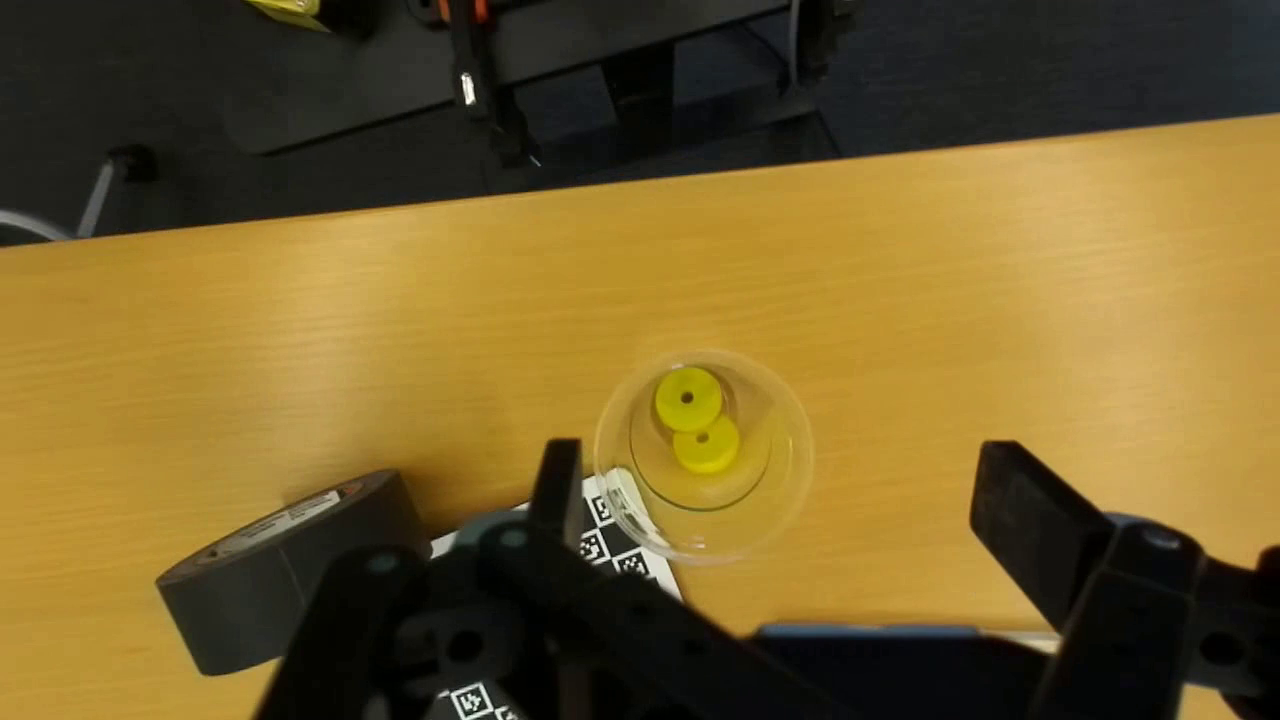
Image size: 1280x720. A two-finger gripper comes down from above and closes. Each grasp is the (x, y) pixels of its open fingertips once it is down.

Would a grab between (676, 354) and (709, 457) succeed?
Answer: No

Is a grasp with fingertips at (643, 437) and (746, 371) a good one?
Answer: Yes

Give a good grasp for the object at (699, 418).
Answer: [[650, 361], [743, 476]]

